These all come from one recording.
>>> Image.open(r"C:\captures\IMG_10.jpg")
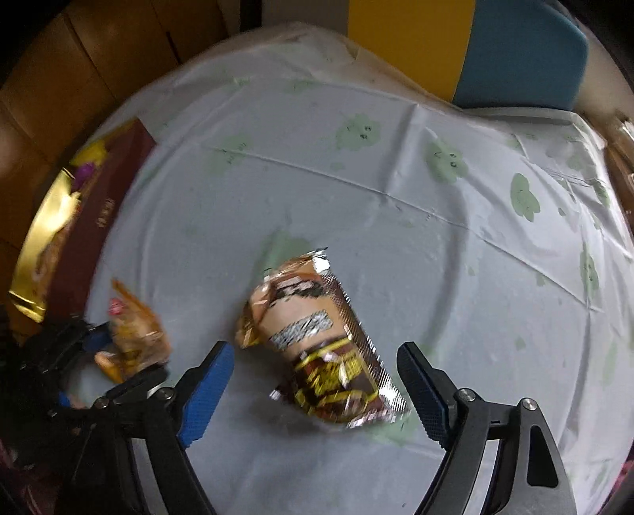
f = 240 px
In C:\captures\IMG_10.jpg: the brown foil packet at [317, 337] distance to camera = 4.8 in
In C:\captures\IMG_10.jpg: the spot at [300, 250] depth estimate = 6.9 in
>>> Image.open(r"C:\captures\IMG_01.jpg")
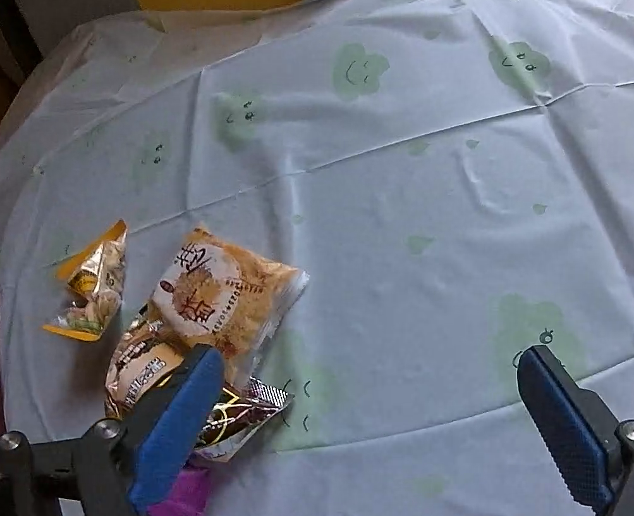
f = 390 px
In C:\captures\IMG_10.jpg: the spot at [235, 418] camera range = 5.3 in
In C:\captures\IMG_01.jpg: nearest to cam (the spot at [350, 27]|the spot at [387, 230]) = The spot at [387, 230]
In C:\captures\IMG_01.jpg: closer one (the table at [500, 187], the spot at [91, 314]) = The table at [500, 187]
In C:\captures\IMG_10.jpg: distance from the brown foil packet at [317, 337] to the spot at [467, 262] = 5.0 in
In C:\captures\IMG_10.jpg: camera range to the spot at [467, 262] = 6.3 in
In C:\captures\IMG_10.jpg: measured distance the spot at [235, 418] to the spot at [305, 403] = 2.4 in
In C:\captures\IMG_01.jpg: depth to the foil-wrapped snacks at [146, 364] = 7.9 in
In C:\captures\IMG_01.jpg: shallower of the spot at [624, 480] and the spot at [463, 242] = The spot at [624, 480]
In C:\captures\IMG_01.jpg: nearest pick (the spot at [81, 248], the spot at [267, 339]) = The spot at [267, 339]
